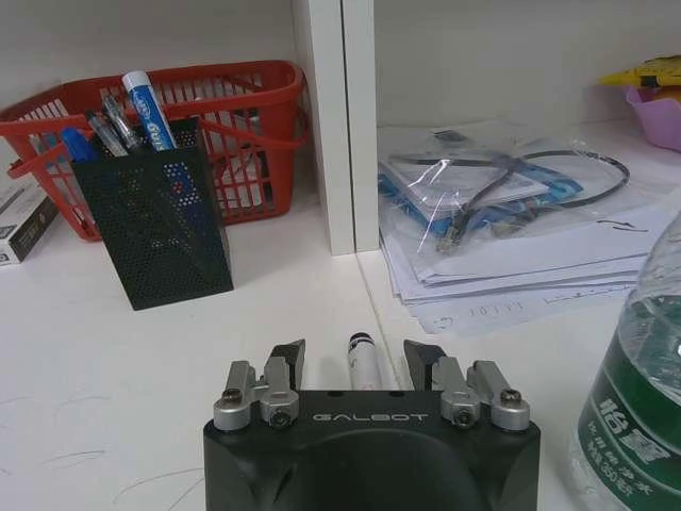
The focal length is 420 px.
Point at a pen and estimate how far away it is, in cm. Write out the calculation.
Location: (363, 360)
Edge pixels: (348, 364), (378, 360)
Span in pixels = sqrt((378 - 348)^2 + (364 - 360)^2) = 30 px
True span: about 1.7 cm
Distance = focal length * true span / span in pixels = 420 * 1.7 / 30 = 23.8 cm
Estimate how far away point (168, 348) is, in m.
0.26
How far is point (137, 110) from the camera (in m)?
0.28
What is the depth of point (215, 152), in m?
0.34
